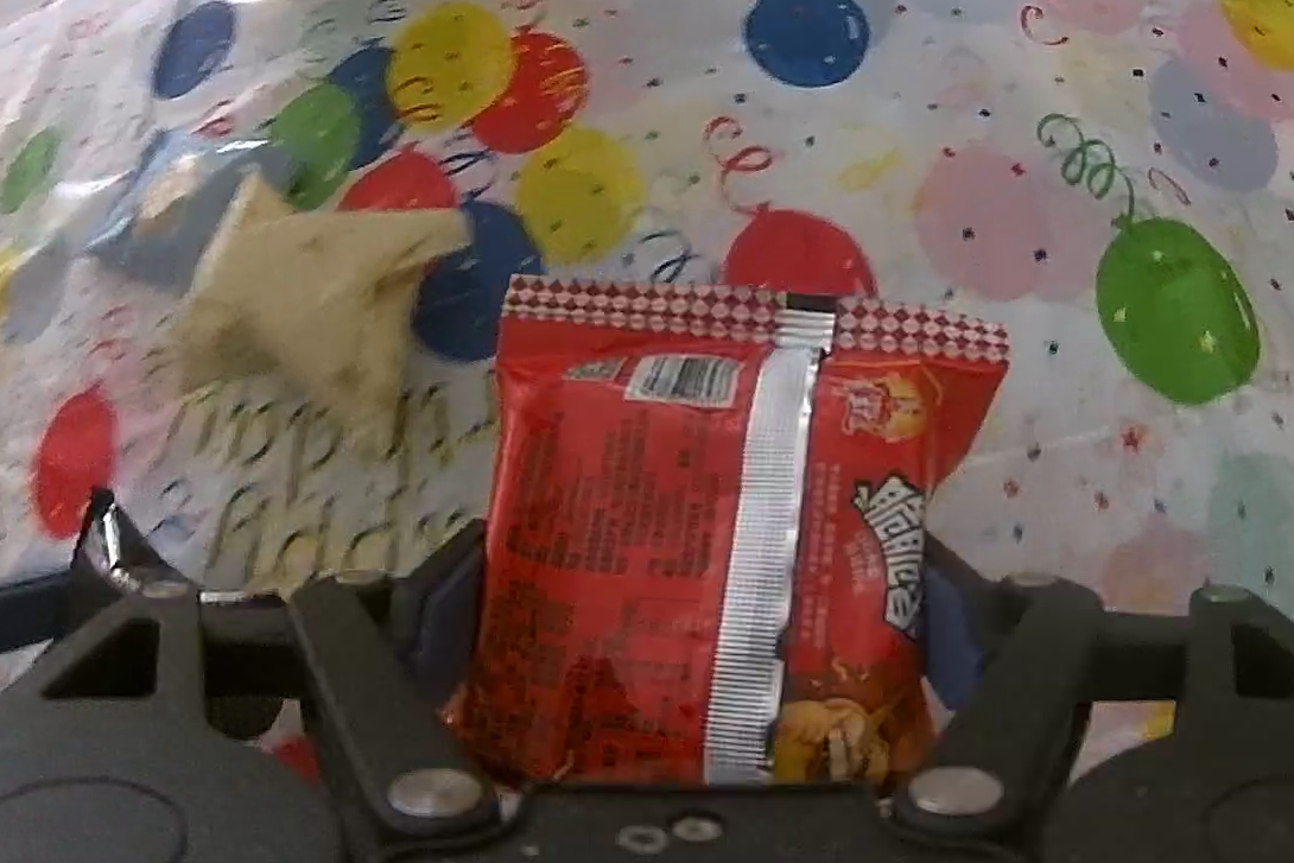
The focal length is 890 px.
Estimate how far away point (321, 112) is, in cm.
27.8
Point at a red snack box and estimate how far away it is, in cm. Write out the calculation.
Location: (715, 469)
Edge pixels: (490, 514), (922, 564)
Size in the image = sqrt((922 - 490)^2 + (564 - 514)^2) = 435 px
Actual size: about 6.5 cm
Depth = focal length * actual size / size in the image = 890 * 6.5 / 435 = 13.3 cm
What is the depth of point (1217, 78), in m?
0.239
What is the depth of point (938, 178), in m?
0.235
